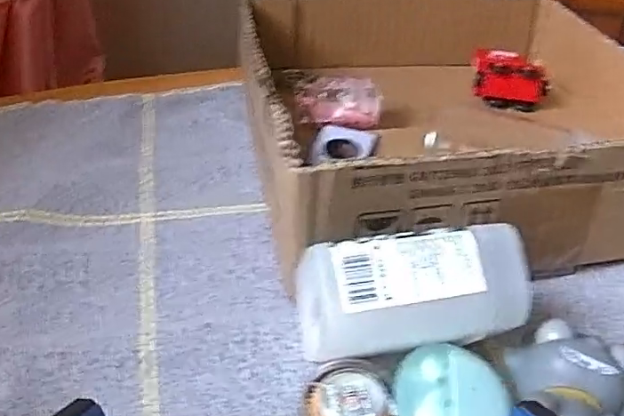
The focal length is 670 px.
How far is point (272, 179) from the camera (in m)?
0.326
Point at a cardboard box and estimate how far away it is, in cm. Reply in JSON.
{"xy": [623, 170], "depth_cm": 29.7}
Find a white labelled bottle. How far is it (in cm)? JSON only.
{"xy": [460, 285], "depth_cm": 24.4}
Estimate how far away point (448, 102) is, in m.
0.457
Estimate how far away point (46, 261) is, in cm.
32.1
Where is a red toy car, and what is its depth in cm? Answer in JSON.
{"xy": [509, 81], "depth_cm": 44.1}
